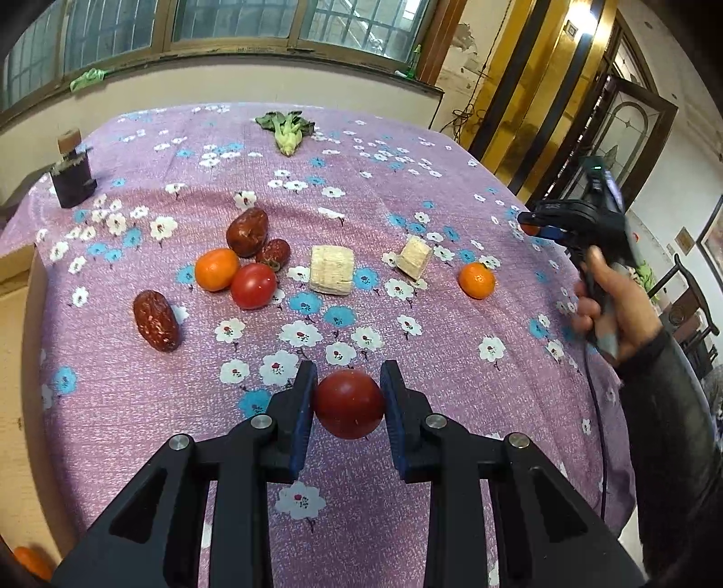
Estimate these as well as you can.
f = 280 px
**Question:** Going by depth from the camera, is pixel (287,302) the nearer one relative to pixel (346,209)? Format: JSON
**Answer:** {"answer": true}

**Question:** In terms of distance from the camera, does pixel (430,364) exceed pixel (321,508)? Format: JSON
**Answer:** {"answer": true}

**Question:** Depth reading at pixel (351,424) (mm)? No need to be exact. Format: JSON
**Answer:** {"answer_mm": 98}

**Question:** pixel (560,206) further than 400 mm from cam
Format: JSON
**Answer:** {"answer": false}

**Question:** Is pixel (389,195) more than 100 mm from where the picture was taken? Format: JSON
**Answer:** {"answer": true}

**Question:** Measure pixel (389,195) to pixel (560,206), straight line. (Unit: mm) No need to be exact. Format: JSON
**Answer:** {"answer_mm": 213}

